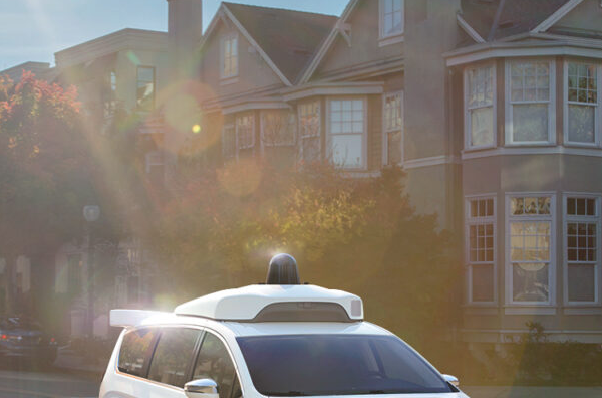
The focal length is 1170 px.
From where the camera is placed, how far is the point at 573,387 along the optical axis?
942 inches

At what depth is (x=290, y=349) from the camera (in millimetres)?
8699

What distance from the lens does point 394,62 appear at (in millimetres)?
30850

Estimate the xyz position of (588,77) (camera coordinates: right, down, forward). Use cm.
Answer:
(676, -284, 2761)

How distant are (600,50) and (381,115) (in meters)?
6.66

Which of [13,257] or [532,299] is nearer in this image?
[532,299]

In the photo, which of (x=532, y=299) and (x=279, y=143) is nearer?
(x=532, y=299)

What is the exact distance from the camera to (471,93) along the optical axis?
28218 mm

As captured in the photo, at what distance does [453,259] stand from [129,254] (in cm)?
1824

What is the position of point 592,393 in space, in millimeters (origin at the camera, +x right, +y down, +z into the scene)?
(5630, 3747, 22408)

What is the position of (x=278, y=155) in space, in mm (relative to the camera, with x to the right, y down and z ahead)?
(-645, -1249, 33796)

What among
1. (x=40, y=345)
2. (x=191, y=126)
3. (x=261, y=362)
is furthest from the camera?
(x=191, y=126)

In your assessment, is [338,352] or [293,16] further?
[293,16]

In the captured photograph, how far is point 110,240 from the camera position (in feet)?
119

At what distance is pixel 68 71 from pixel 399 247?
102ft

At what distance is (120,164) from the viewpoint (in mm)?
37033

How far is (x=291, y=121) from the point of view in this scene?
1342 inches

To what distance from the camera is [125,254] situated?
41671 mm

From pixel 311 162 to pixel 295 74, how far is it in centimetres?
884

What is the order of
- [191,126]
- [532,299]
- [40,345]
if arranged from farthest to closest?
[191,126]
[40,345]
[532,299]

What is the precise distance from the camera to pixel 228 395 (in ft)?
27.5

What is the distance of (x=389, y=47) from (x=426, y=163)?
3.96 meters

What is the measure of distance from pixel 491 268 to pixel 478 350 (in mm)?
1946
